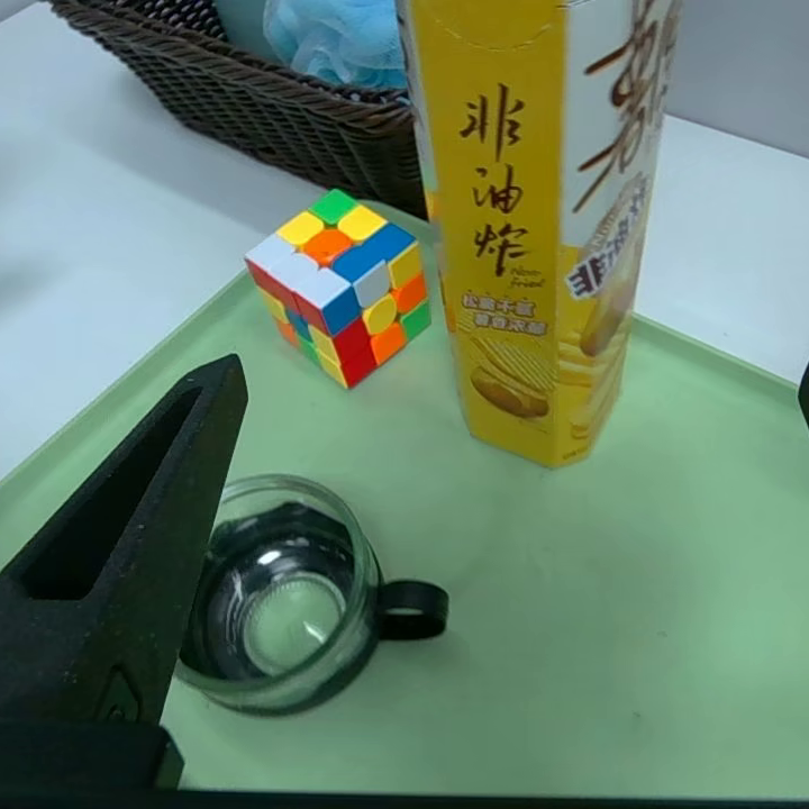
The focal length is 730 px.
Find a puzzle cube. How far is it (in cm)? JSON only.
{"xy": [334, 267], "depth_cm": 31.0}
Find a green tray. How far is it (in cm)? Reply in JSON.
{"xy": [658, 664], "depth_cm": 25.9}
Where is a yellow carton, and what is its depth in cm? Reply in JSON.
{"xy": [538, 71], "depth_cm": 16.0}
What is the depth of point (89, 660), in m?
0.073
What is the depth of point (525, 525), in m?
0.295
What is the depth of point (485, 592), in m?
0.281
